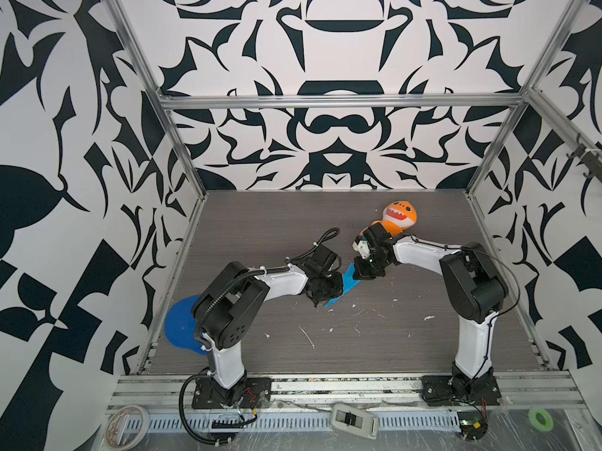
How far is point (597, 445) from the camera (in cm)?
70.3
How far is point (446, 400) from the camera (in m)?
0.737
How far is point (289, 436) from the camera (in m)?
0.695
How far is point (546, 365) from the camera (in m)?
0.848
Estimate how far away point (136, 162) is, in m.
0.866
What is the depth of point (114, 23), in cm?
76.4
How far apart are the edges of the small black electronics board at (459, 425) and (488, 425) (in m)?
0.065
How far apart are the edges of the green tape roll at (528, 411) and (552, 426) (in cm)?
5.7
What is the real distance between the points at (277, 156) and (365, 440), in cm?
96.6
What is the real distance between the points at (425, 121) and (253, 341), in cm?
94.8
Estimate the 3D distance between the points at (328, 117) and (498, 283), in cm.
76.4
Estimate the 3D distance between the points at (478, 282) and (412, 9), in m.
0.731
